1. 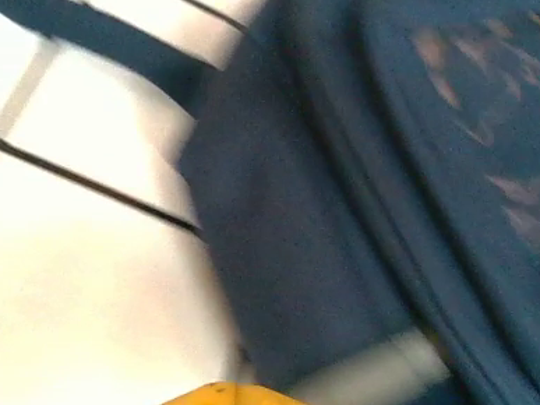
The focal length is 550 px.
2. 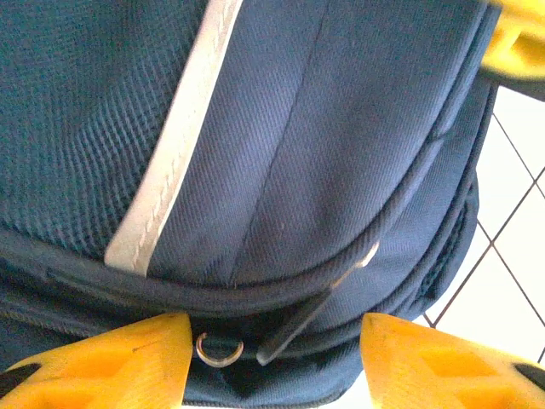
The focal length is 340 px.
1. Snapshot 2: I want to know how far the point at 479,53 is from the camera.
7.6 centimeters.
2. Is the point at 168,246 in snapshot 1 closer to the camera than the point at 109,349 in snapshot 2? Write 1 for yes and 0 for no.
0
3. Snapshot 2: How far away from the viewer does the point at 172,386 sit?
7.8 centimeters.
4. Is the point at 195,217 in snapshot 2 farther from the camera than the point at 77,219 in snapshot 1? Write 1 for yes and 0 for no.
0
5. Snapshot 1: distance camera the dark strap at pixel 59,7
20.4 centimeters.
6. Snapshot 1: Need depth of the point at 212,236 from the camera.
18.1 centimeters.
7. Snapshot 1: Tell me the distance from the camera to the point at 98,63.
20.4 centimeters.
